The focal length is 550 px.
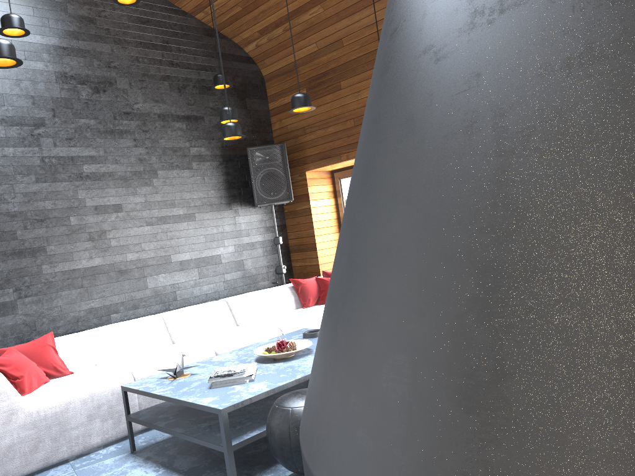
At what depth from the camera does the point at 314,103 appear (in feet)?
21.4

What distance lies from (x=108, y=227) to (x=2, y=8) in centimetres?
219

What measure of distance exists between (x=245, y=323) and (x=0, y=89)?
306 cm

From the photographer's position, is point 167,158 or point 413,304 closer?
point 413,304

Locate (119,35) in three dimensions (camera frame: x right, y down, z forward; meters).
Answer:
(-2.07, -2.11, 5.76)

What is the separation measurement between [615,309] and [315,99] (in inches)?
249

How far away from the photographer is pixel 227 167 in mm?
6569

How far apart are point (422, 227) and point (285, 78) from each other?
21.6 ft

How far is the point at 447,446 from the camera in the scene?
485 mm

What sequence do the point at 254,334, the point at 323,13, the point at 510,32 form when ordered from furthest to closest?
1. the point at 323,13
2. the point at 254,334
3. the point at 510,32

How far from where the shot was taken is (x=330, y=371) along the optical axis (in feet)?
2.27

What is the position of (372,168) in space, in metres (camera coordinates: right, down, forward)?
(0.07, -0.09, 0.70)

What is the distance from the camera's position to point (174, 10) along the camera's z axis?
6252 mm

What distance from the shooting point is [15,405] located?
328cm

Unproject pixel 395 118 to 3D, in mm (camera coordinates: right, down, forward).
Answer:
(95, -144, 664)

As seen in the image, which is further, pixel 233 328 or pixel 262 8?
pixel 262 8

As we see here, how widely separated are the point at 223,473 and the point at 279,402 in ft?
2.22

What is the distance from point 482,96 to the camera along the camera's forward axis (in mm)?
544

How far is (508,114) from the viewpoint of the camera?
1.69 feet

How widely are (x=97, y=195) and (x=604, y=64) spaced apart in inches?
218

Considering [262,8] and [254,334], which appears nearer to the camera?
[254,334]

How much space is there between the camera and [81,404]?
11.6 ft

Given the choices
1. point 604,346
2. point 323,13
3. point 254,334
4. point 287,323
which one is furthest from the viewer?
point 323,13
